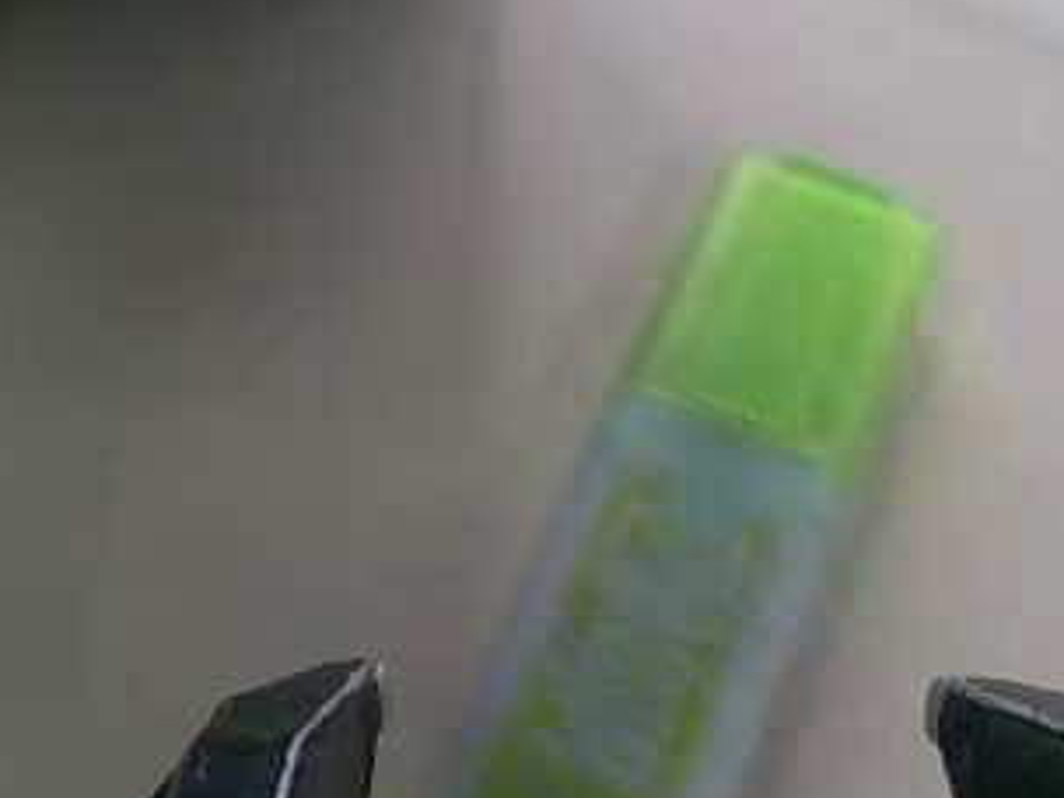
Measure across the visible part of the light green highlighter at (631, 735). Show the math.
Actual span ≈ 2.6 cm
Opposite edges: (488, 679), (742, 779)
Apparent span = √((742 - 488)² + (779 - 679)²) = 273 px
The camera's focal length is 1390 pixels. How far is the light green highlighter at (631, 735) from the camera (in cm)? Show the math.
Depth = focal length · actual span / apparent span = 1390 · 2.6 / 273 = 13.2 cm
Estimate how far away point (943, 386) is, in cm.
15.0
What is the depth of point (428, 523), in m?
0.141
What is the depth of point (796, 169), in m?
0.158
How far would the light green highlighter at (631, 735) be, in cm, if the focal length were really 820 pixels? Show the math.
Depth = focal length · actual span / apparent span = 820 · 2.6 / 273 = 7.8 cm
